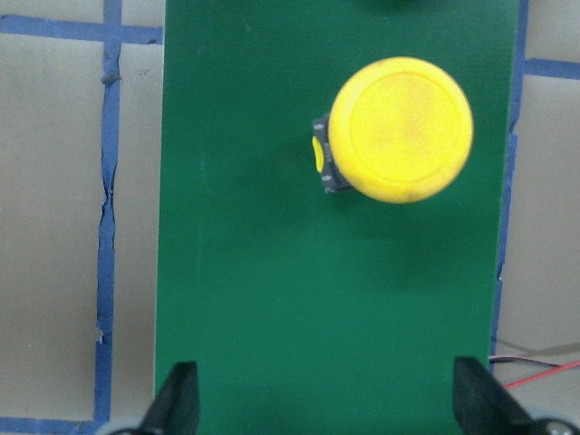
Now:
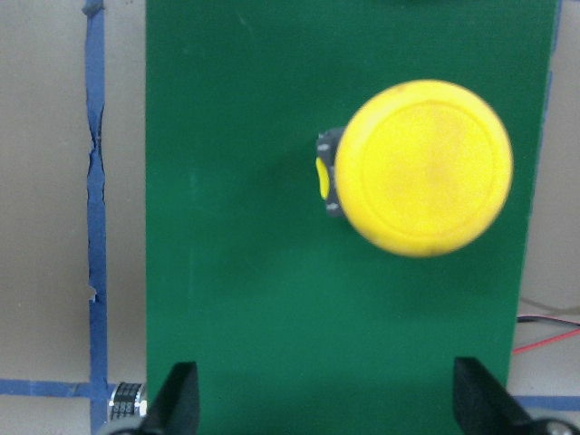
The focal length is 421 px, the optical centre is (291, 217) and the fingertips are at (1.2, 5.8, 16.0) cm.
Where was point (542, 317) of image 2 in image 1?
[518, 358]
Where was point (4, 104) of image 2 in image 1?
[26, 161]
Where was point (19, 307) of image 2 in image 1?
[28, 348]
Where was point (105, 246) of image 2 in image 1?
[113, 290]
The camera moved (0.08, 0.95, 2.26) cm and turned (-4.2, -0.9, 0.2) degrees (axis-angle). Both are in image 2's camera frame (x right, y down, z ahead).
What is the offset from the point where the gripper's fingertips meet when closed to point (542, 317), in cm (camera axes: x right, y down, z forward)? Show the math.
Same point in image 1: (518, 358)
Lens distortion: small
Without the rotation = (518, 358) rotated by (4.2, 0.9, -0.2) degrees = (522, 325)
Parallax in x = 522 − 542 = -20 px
Pixels from centre = 522 − 291 = 231 px
Depth = (focal length × move right − pixels from centre × move ahead) ÷ parallax = (421 × 0.08 − 231 × 2.26) ÷ (-20) = (33.68 − 522.06) ÷ (-20) = -488.38 ÷ (-20) = 24.4 cm
Right of the camera = (x − centre x) × depth ÷ focal length = (542 − 291) × 24.4 ÷ 421 = 14.5 cm
Down from the camera = (y − centre y) × depth ÷ focal length = (317 − 217) × 24.4 ÷ 421 = 5.8 cm
From the fingertips = (right, down, depth) − fingertips = (14.5, 5.8, 24.4) − (1.2, 5.8, 16.0) = (13.3, 0.0, 8.4) cm
Between the fingers? no
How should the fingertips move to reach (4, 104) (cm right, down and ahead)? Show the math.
Same point in image 1: (26, 161)
Lens distortion: small
Without the rotation = (26, 161) rotated by (4.2, 0.9, -0.2) degrees = (32, 131)
Parallax in x = 32 − 4 = 28 px
Pixels from centre = 32 − 291 = -259 px
Depth = (focal length × move right − pixels from centre × move ahead) ÷ parallax = (421 × 0.08 − (-259) × 2.26) ÷ 28 = (33.68 − (-585.34)) ÷ 28 = 619.02 ÷ 28 = 22.1 cm
Right of the camera = (x − centre x) × depth ÷ focal length = (4 − 291) × 22.1 ÷ 421 = -15.1 cm
Down from the camera = (y − centre y) × depth ÷ focal length = (104 − 217) × 22.1 ÷ 421 = -5.9 cm
From the fingertips = (right, down, depth) − fingertips = (-15.1, -5.9, 22.1) − (1.2, 5.8, 16.0) = (-16.3, -11.7, 6.1) cm
Between the fingers? no
